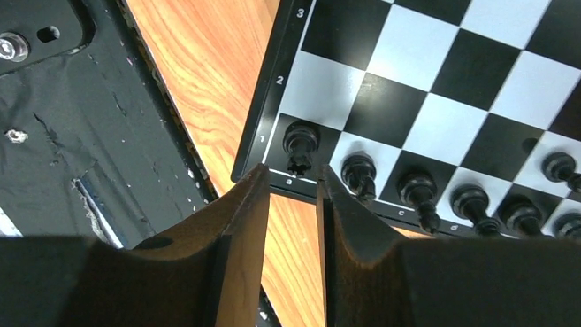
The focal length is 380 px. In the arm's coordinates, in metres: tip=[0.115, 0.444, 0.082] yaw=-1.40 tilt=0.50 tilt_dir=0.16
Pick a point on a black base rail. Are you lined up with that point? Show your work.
Black base rail: at (16, 45)
Going straight down, the gripper lands at: (295, 133)
Offset right in the picture ≈ -0.129 m
Offset up in the picture ≈ 0.041 m
Picture right, in the arm's axes = (cos(yaw), sin(yaw)) = (cos(-1.40), sin(-1.40)) = (0.170, -0.985)
Picture up, in the arm's axes = (-sin(yaw), cos(yaw)) = (0.985, 0.170)
Move = offset right * picture right + offset up * picture up = -0.129 * (0.170, -0.985) + 0.041 * (0.985, 0.170) = (0.018, 0.134) m
Goal = tip + move = (0.115, 0.444) + (0.018, 0.134) = (0.133, 0.578) m
Distance to move = sqrt(0.018^2 + 0.134^2) = 0.135 m
Lined up (within 0.02 m)? 0.135 >= 0.02, so no
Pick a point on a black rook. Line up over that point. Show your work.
Black rook: at (300, 144)
Going straight down, the gripper lands at: (295, 133)
Offset right in the picture ≈ 0.002 m
Offset up in the picture ≈ -0.005 m
Picture right, in the arm's axes = (cos(yaw), sin(yaw)) = (cos(-1.40), sin(-1.40)) = (0.170, -0.985)
Picture up, in the arm's axes = (-sin(yaw), cos(yaw)) = (0.985, 0.170)
Move = offset right * picture right + offset up * picture up = 0.002 * (0.170, -0.985) + (-0.005) * (0.985, 0.170) = (-0.005, -0.003) m
Goal = tip + move = (0.115, 0.444) + (-0.005, -0.003) = (0.110, 0.441) m
Distance to move = sqrt((-0.005)^2 + (-0.003)^2) = 0.006 m
Lined up before moving (within 0.02 m)? 0.006 < 0.02, so yes
